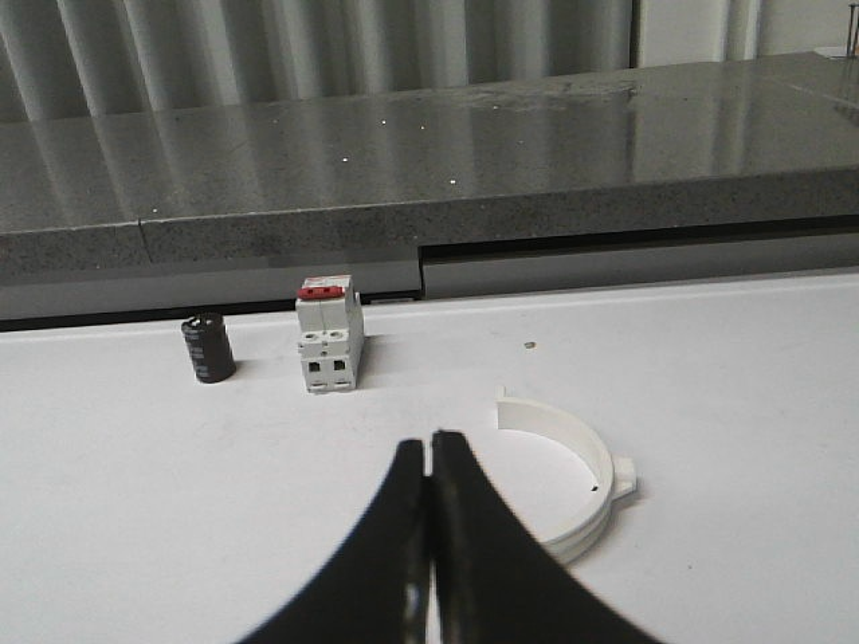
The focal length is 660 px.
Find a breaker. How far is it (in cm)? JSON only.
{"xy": [329, 302], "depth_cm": 46.2}
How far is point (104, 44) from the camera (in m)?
1.036
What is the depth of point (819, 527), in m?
0.329
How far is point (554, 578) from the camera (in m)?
0.071
